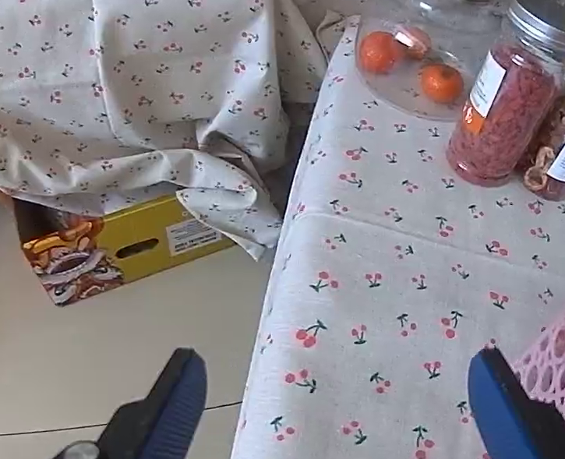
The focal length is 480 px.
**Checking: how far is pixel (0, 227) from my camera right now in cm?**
67.4 centimetres

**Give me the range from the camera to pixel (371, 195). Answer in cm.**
33.5 centimetres

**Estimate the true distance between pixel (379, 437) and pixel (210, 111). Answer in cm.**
39.8 centimetres

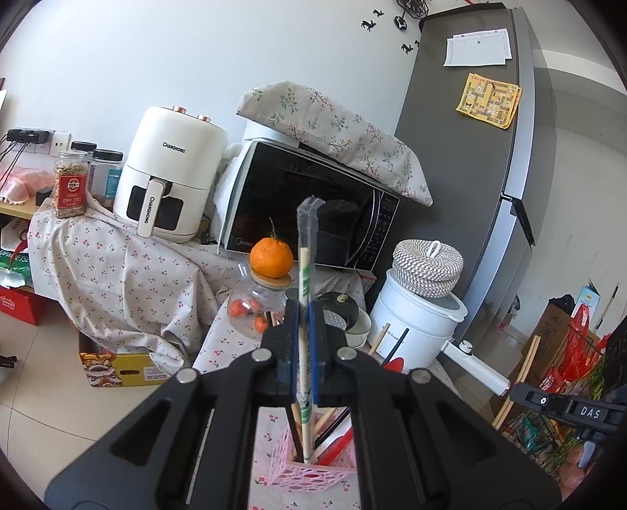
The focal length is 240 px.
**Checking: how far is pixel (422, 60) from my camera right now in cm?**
78.3 centimetres

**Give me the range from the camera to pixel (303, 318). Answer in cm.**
11.7 centimetres

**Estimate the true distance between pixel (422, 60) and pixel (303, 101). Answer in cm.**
89.0 centimetres

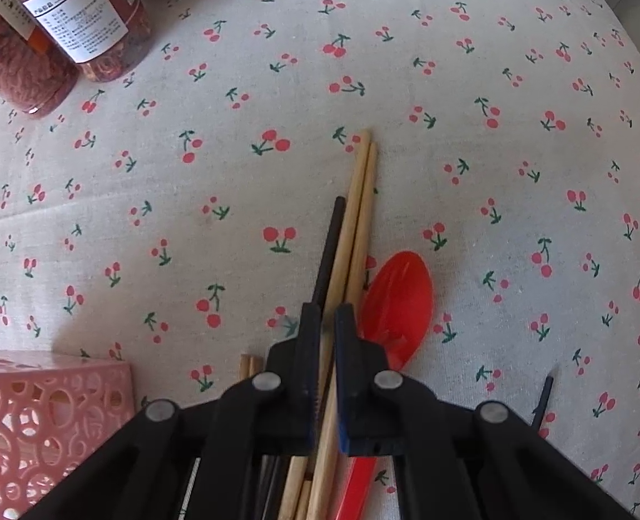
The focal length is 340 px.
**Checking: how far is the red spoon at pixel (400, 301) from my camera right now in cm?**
13.1 centimetres

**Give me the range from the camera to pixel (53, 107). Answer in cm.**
15.9 centimetres

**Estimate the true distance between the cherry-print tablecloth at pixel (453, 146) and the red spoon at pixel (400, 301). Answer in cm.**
7.6 centimetres

